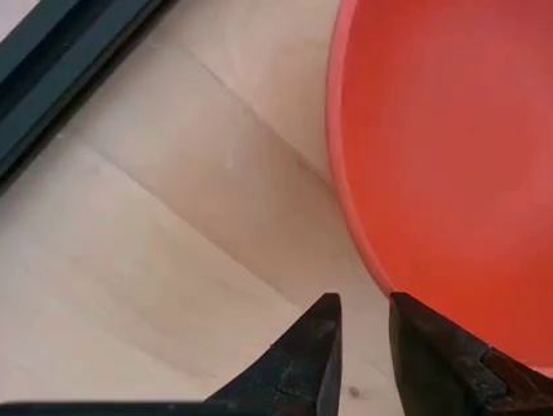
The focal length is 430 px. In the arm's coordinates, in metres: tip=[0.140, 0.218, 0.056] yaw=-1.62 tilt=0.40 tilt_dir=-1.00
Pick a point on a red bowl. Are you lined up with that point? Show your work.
Red bowl: at (537, 172)
Going straight down, the gripper lands at: (304, 273)
Offset right in the image ≈ 0.086 m
Offset up in the image ≈ 0.039 m
Image right, in the arm's axes = (cos(yaw), sin(yaw)) = (cos(-1.62), sin(-1.62)) = (-0.049, -0.999)
Image up, in the arm's axes = (-sin(yaw), cos(yaw)) = (0.999, -0.049)
Move = offset right × image right + offset up × image up = 0.086 × (-0.049, -0.999) + 0.039 × (0.999, -0.049) = (0.035, -0.088) m
Goal = tip + move = (0.140, 0.218) + (0.035, -0.088) = (0.175, 0.130) m
Distance to move = √(0.035² + (-0.088)²) = 0.095 m
Lined up (within 0.02 m)? 0.095 ≥ 0.02, so no
